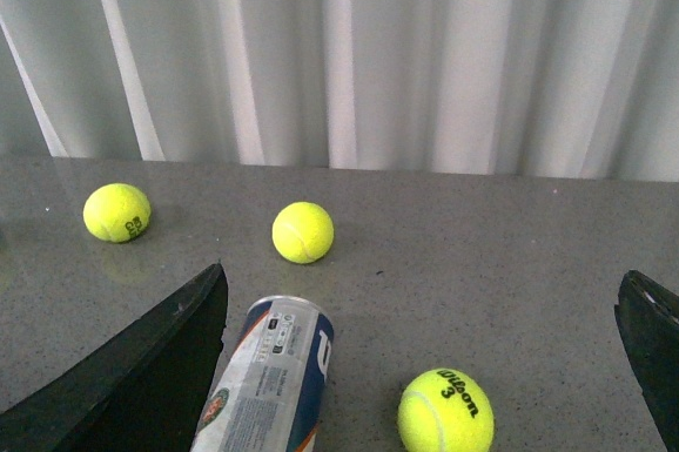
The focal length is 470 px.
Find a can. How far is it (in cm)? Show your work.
Pixel: (271, 375)
Edge pixels: (224, 370), (323, 390)
Size in pixels = √((323 - 224)² + (390 - 370)²) = 101 px
Real size ≈ 7.4 cm
Distance from the camera = focal length · real size / size in pixels = 470 · 7.4 / 101 = 34.4 cm
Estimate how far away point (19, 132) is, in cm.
77.1
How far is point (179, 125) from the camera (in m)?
0.729
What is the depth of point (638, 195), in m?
0.684
